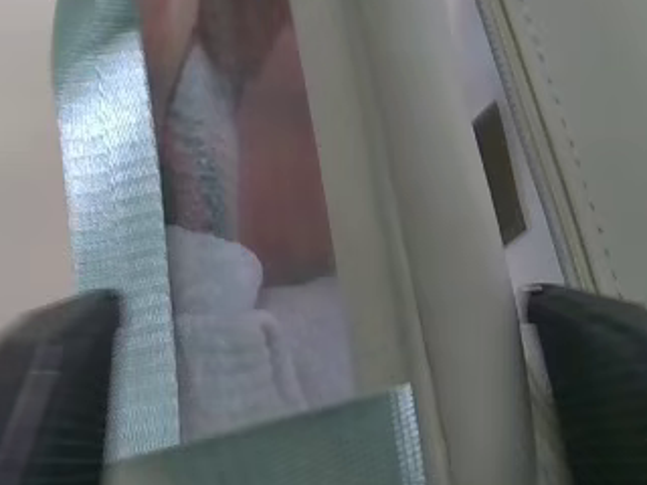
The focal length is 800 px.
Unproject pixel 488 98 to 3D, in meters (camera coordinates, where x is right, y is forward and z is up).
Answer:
(0.023, 0.119, 0.021)

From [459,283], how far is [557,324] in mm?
12

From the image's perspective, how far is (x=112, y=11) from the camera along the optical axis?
0.151m

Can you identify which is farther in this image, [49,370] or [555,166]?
[555,166]

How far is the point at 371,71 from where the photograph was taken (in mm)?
99

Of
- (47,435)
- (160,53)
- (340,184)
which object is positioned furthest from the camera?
(160,53)

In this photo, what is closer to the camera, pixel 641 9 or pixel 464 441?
pixel 464 441

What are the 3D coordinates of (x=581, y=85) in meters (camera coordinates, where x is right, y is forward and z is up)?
(0.036, 0.119, 0.022)

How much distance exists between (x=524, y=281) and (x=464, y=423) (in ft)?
0.093

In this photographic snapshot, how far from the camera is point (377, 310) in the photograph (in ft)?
0.303

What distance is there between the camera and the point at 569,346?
0.090m

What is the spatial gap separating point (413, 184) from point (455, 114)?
11 mm

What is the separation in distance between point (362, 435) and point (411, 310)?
0.58 inches

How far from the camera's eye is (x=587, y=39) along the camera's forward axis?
12.0 centimetres

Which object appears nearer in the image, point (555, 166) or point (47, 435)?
point (47, 435)

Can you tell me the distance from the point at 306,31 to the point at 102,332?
0.049 metres

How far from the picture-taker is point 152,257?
0.436 ft

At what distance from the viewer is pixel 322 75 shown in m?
0.104

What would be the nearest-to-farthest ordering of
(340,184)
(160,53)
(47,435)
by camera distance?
(47,435)
(340,184)
(160,53)

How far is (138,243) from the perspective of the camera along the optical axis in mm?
134

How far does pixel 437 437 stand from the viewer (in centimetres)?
8.4

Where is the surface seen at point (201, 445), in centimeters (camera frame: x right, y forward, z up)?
(-1.6, 10.4, -2.7)

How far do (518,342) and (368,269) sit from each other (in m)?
0.019
